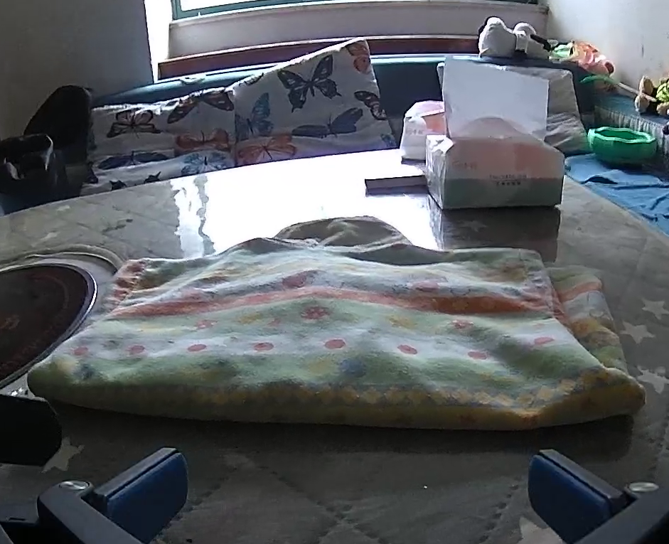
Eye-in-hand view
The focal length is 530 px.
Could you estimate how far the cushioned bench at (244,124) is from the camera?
197.3 cm
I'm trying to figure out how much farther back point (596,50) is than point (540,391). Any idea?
199.1 cm
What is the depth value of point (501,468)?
20.7 cm
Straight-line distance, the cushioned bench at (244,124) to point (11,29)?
123.7 cm
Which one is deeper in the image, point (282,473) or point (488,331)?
point (488,331)
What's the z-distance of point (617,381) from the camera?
21.2 cm
